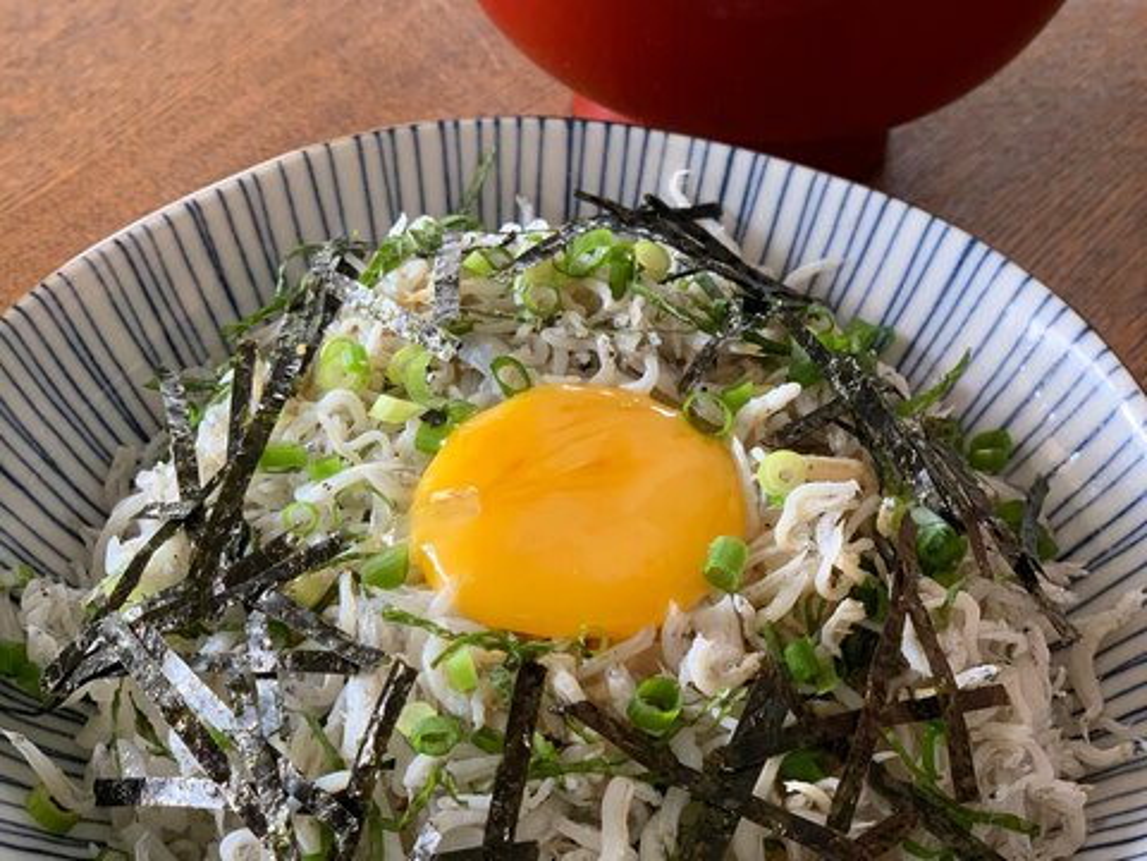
**Question:** What would you say the width of the black seaweed strip located at (264,422) is?
**Answer:** 0.3 cm

**Question:** Is the yellow egg yolk located at (574,513)'s width under 9 cm?
Options: No | Yes
**Answer:** Yes

**Question:** What does the shredded nori seaweed located at (180,436) measure across?
**Answer:** 0.3 cm

**Question:** Can you measure the shredded nori seaweed located at (180,436) to the yellow egg yolk located at (574,513)?
Options: 4.9 cm | 10.7 cm
**Answer:** 4.9 cm

**Question:** Can you tell how far the yellow egg yolk located at (574,513) is from the camera?
Options: 16.1 cm | 34.7 cm | 23.7 cm
**Answer:** 23.7 cm

